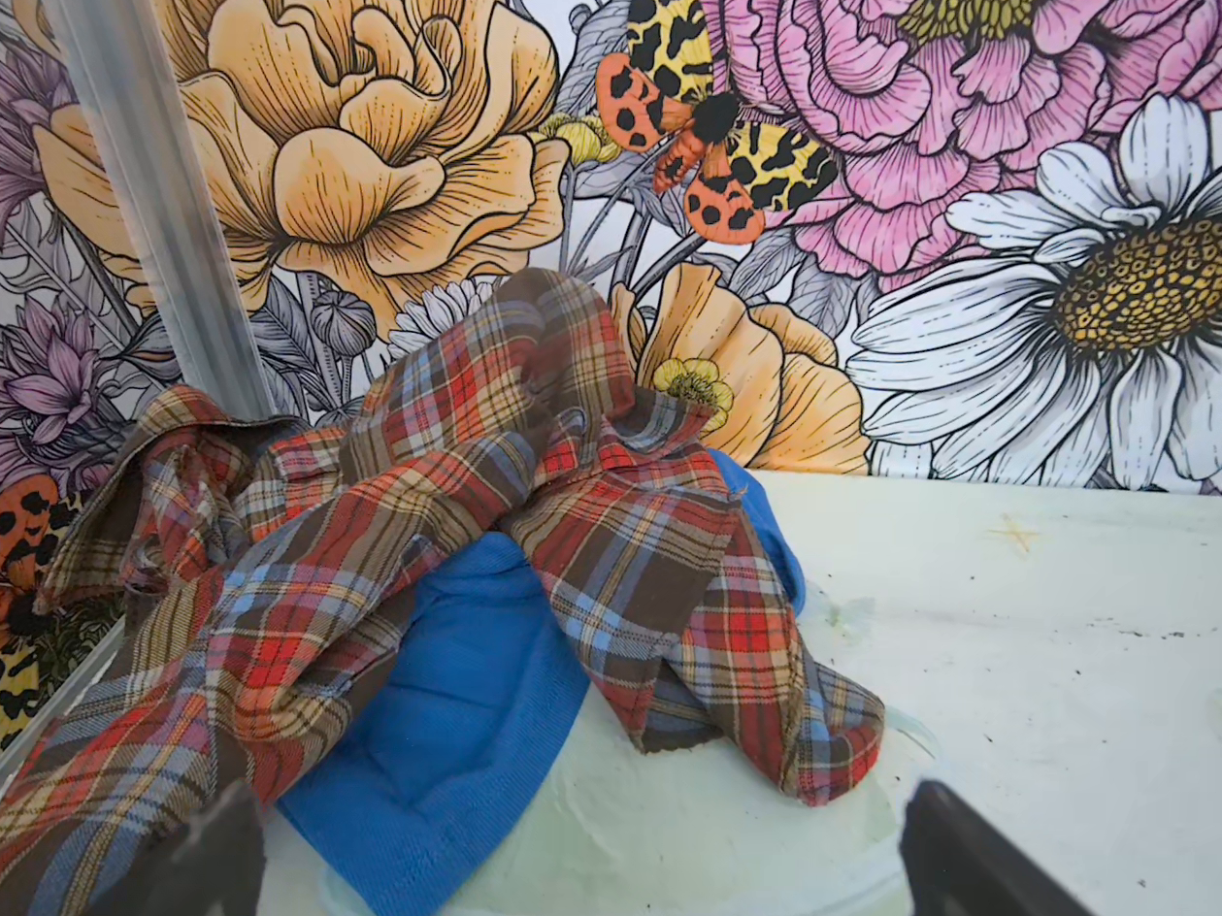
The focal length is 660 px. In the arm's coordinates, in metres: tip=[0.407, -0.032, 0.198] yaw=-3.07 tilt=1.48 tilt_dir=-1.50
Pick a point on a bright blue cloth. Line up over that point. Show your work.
Bright blue cloth: at (465, 700)
Where the gripper would land: below the picture
Gap right in the picture ≈ -0.059 m
Gap up in the picture ≈ 0.163 m
Picture right, in the arm's axes = (cos(yaw), sin(yaw)) = (cos(-3.07), sin(-3.07)) = (-0.997, -0.072)
Picture up, in the arm's axes = (-sin(yaw), cos(yaw)) = (0.072, -0.997)
Move = gap right · picture right + gap up · picture up = -0.059 · (-0.997, -0.072) + 0.163 · (0.072, -0.997) = (0.071, -0.158) m
Goal = tip + move = (0.407, -0.032) + (0.071, -0.158) = (0.478, -0.190) m
Distance to move = √(0.071² + (-0.158)²) = 0.173 m
Lined up to begin with (within 0.02 m)? 0.173 ≥ 0.02, so no
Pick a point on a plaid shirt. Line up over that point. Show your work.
Plaid shirt: at (382, 515)
Where the gripper would land: below the picture
Gap right in the picture ≈ -0.091 m
Gap up in the picture ≈ 0.190 m
Picture right, in the arm's axes = (cos(yaw), sin(yaw)) = (cos(-3.07), sin(-3.07)) = (-0.997, -0.072)
Picture up, in the arm's axes = (-sin(yaw), cos(yaw)) = (0.072, -0.997)
Move = gap right · picture right + gap up · picture up = -0.091 · (-0.997, -0.072) + 0.190 · (0.072, -0.997) = (0.104, -0.183) m
Goal = tip + move = (0.407, -0.032) + (0.104, -0.183) = (0.511, -0.215) m
Distance to move = √(0.104² + (-0.183)²) = 0.210 m
Lined up to begin with (within 0.02 m)? 0.210 ≥ 0.02, so no
